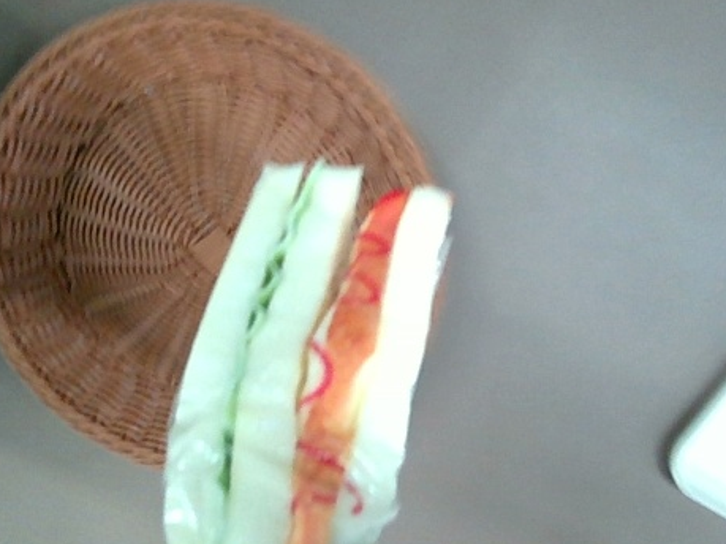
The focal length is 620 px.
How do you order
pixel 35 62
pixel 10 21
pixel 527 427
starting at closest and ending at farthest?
1. pixel 35 62
2. pixel 10 21
3. pixel 527 427

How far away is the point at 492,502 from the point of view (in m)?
0.469

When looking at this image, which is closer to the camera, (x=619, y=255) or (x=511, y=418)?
(x=619, y=255)

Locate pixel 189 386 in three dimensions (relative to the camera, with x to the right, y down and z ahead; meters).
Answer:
(-0.035, 0.023, 0.122)

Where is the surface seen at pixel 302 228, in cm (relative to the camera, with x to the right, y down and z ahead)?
(-1.4, -1.0, 14.6)

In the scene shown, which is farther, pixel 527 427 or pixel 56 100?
pixel 527 427

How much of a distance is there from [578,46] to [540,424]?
261 mm

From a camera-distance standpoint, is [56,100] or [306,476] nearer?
[306,476]

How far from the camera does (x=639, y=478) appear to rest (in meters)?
0.461

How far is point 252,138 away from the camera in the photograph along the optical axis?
400 mm

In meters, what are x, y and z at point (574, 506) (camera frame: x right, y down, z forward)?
(0.166, 0.184, 0.468)

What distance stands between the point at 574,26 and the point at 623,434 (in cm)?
28.7

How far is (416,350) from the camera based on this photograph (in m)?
0.130

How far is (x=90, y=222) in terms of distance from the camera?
41.4cm

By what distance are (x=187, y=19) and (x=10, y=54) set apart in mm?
145

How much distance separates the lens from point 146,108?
0.398 m

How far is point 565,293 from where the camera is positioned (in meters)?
0.431

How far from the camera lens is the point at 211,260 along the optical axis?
0.418 m

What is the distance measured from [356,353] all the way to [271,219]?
0.044m

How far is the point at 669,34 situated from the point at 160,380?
0.407 metres

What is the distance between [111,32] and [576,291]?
33.3cm

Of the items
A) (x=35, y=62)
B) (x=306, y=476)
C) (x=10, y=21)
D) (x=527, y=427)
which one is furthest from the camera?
(x=527, y=427)

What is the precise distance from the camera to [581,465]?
460 mm
